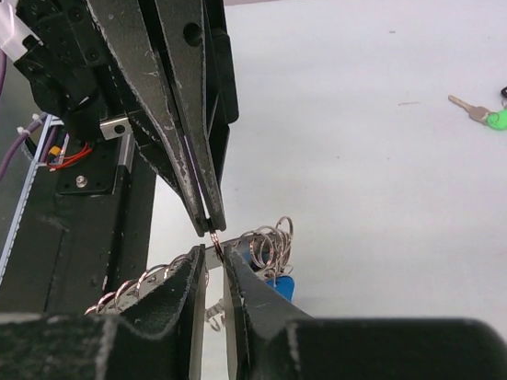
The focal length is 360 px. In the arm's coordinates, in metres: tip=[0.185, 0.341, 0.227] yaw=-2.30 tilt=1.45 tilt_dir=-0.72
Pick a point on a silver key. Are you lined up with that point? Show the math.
Silver key: at (477, 113)
Going straight down, the gripper lands at: (238, 352)
Error right in the picture ≈ 0.293 m
Error up in the picture ≈ 0.256 m
Picture right, in the arm's axes = (cos(yaw), sin(yaw)) = (cos(-2.30), sin(-2.30)) = (-0.666, -0.746)
Picture up, in the arm's axes = (-sin(yaw), cos(yaw)) = (0.746, -0.666)
Move = error right × picture right + error up × picture up = 0.293 × (-0.666, -0.746) + 0.256 × (0.746, -0.666) = (-0.004, -0.389) m
Target = tip + move = (0.185, 0.341) + (-0.004, -0.389) = (0.181, -0.048) m
Distance to move = √((-0.004)² + (-0.389)²) = 0.389 m
Lined up (within 0.02 m)? 0.389 ≥ 0.02, so no
